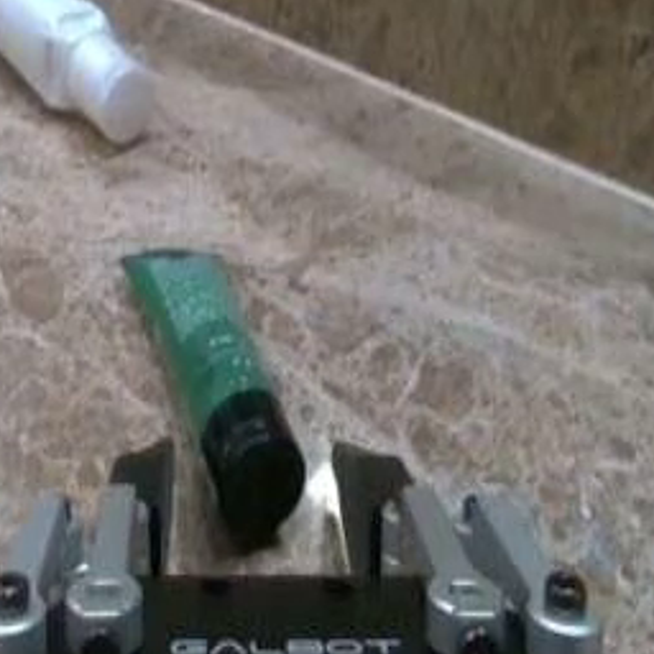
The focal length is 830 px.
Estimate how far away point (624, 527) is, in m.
0.227
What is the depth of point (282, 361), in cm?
26.9
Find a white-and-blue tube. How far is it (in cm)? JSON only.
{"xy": [47, 31], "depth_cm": 35.6}
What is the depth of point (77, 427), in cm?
24.7
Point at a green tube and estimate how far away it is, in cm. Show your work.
Location: (210, 387)
Endpoints: (167, 249), (278, 529)
Size in pixels = sqrt((278 - 167)^2 + (529 - 249)^2) = 301 px
Physical size ≈ 8.4 cm
Depth = focal length * physical size / size in pixels = 830 * 8.4 / 301 = 23.2 cm
